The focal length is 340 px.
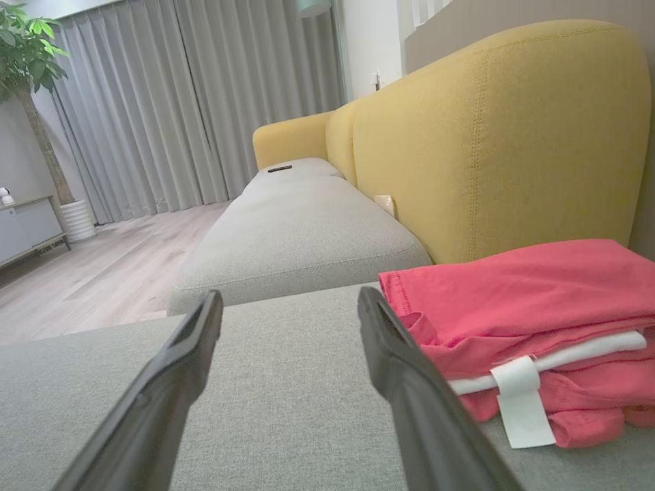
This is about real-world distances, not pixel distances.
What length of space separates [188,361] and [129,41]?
4264 mm

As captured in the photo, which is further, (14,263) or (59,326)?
(14,263)

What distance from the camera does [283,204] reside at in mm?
1075

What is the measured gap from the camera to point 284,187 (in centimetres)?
141.3

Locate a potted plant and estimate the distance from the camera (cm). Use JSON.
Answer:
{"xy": [13, 48], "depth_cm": 241.7}

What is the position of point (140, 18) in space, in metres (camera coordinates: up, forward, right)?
(2.236, 3.209, -1.824)

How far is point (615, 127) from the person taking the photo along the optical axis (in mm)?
559

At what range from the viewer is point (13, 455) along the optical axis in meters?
0.229

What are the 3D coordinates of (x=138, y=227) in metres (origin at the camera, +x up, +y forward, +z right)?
(0.189, 3.183, -1.892)

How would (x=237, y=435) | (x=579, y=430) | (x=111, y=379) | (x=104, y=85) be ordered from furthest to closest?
1. (x=104, y=85)
2. (x=111, y=379)
3. (x=237, y=435)
4. (x=579, y=430)

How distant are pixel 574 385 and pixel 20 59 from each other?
12.657 ft

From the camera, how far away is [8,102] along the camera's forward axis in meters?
2.626

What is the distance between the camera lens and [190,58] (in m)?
3.381

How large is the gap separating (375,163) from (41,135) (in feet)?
10.842

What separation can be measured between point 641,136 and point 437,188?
0.303 m

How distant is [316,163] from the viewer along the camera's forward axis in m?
2.279

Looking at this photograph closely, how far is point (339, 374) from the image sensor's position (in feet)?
0.926

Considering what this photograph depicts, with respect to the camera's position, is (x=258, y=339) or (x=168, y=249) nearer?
(x=258, y=339)
